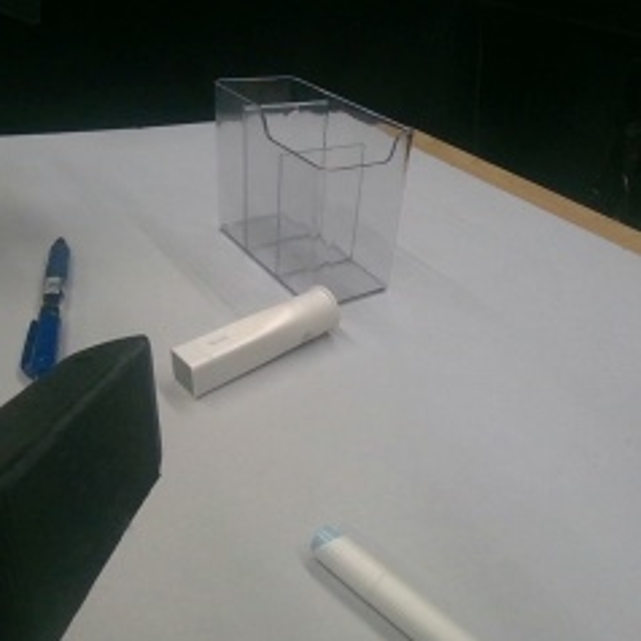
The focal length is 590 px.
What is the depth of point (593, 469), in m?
0.262
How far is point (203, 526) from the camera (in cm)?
21.8
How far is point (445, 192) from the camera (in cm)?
53.2
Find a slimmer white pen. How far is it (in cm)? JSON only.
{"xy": [389, 591], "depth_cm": 19.2}
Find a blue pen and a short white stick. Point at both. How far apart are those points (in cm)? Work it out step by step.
Blue pen: at (49, 308), depth ≈ 30.2 cm
Short white stick: at (259, 340), depth ≈ 28.5 cm
Difference across the image ≈ 11.3 cm
Depth difference = 30.2 − 28.5 = 1.7 cm
Straight-line distance = √(difference across the image² + depth difference²) = √(11.3² + 1.7²) = 11.4 cm
